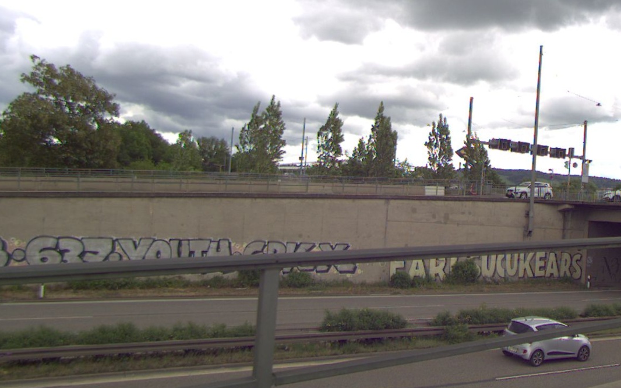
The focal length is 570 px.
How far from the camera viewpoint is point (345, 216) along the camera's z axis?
37.5 meters

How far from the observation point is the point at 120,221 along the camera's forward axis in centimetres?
3244

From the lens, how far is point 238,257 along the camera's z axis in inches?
1372

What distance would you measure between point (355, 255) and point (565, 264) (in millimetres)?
19869

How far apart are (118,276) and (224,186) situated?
7.22 metres

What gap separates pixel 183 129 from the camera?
146ft

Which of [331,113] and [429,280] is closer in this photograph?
[429,280]

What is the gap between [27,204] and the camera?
30823 mm

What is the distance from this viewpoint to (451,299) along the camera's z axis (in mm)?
32682

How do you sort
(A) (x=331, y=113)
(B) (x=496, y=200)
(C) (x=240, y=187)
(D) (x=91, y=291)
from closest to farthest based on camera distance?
(D) (x=91, y=291), (C) (x=240, y=187), (B) (x=496, y=200), (A) (x=331, y=113)

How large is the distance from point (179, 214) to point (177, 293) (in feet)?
16.2

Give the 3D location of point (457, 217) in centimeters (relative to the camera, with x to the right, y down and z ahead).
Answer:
(1076, 167, 4105)

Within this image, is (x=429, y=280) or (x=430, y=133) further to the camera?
(x=430, y=133)

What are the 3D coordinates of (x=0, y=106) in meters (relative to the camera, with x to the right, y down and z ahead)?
(-18.90, -5.20, 39.01)

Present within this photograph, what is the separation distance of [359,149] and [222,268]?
33.2 metres

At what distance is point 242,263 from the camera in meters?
34.7

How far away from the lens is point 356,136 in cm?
6529

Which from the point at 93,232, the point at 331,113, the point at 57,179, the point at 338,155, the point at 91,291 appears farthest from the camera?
the point at 338,155

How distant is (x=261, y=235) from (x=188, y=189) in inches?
198

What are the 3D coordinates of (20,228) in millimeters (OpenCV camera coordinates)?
(-13959, 1601, 30792)

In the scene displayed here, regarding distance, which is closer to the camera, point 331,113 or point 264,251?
point 264,251

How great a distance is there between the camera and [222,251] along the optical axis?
3451cm

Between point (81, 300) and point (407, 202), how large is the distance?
20.7 metres
